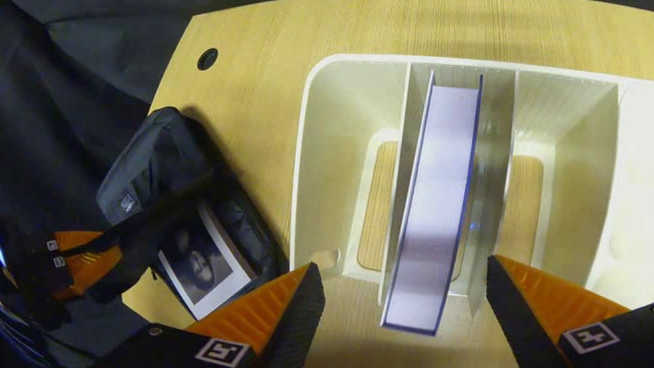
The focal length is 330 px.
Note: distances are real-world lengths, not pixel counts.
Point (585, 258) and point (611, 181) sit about eight centimetres from each other.
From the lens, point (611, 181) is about sixteen centimetres away.
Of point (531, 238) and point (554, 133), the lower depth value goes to point (554, 133).
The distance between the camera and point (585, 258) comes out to eighteen centimetres.
